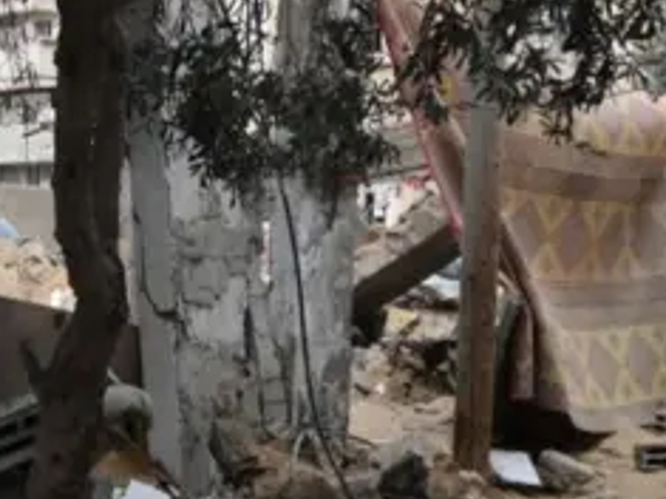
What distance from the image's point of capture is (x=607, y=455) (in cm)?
1034

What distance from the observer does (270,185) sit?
8.53 metres

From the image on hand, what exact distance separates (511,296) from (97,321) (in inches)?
172

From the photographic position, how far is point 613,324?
9044 mm

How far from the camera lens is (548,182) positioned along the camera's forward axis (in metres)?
8.54

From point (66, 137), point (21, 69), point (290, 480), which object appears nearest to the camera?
point (66, 137)

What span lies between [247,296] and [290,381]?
2.28 feet

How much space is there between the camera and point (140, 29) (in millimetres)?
5858

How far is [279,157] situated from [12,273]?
12.3 meters

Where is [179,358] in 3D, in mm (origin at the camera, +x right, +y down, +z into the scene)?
(-871, 621, 7930)

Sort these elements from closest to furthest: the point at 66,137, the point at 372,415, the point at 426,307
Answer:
the point at 66,137 < the point at 372,415 < the point at 426,307

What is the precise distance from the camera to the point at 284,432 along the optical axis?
8.78m

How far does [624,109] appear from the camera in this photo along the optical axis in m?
9.28

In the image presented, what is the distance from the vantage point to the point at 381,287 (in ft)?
34.0

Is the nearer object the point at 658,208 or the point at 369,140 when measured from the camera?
the point at 369,140

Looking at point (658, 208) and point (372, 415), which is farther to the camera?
point (372, 415)

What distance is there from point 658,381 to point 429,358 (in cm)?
403

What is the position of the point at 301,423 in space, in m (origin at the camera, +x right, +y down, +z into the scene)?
(-0.20, 1.10, 8.86)

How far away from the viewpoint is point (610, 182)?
906cm

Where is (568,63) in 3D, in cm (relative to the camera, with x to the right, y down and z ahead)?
(97, -77, 606)

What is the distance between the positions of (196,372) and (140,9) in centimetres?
301

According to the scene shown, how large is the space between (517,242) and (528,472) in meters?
1.48

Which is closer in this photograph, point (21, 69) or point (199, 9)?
point (21, 69)
